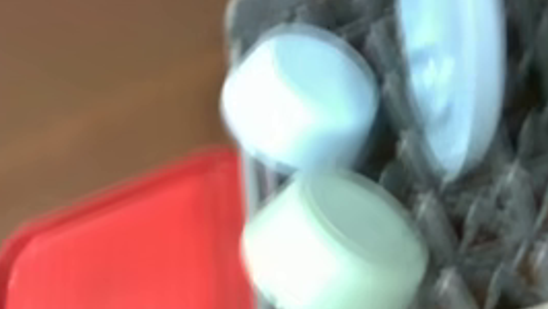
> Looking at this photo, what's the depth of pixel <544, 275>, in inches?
Roughly 16.7 in
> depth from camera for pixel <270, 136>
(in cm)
Roughly 46.4 cm
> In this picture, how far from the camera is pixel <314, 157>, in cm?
Roughly 47.2 cm
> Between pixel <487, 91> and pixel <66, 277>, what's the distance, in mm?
Roughly 436 mm
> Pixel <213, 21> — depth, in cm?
Roughly 71.7 cm
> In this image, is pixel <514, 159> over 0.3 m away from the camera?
Yes
